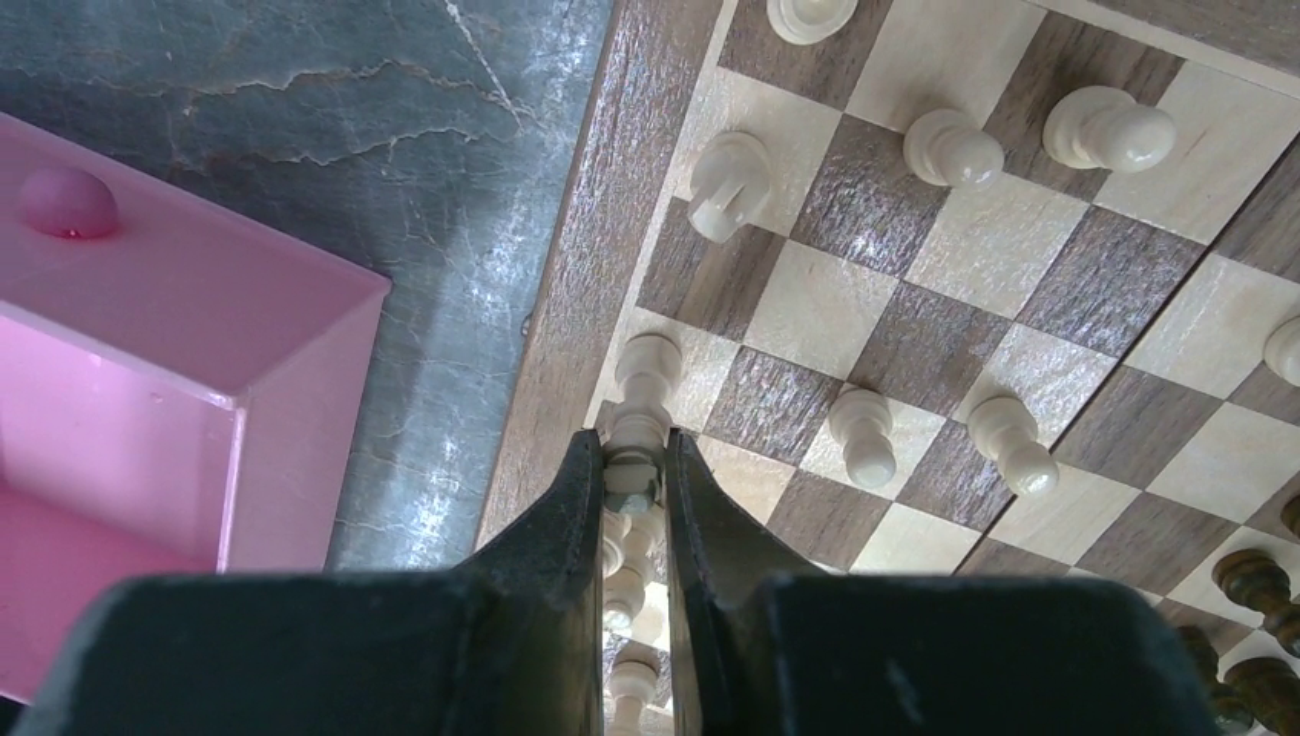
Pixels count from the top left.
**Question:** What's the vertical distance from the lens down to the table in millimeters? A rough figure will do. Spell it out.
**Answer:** one hundred eighty-five millimetres

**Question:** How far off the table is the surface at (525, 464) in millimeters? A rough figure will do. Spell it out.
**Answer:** twenty-five millimetres

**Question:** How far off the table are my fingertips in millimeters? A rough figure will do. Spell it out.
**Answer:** sixty-three millimetres

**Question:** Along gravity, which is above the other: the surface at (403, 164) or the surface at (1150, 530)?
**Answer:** the surface at (1150, 530)

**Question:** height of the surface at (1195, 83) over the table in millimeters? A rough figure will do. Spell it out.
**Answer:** twenty-six millimetres

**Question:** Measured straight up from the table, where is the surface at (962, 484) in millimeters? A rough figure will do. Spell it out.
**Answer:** twenty-six millimetres

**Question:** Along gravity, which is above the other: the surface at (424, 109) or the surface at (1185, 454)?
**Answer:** the surface at (1185, 454)

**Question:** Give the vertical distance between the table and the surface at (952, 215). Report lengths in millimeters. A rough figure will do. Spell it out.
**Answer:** twenty-five millimetres

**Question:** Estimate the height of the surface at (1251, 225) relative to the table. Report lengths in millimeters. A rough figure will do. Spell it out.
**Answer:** twenty-six millimetres

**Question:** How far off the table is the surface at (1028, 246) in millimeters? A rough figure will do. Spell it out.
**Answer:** twenty-six millimetres

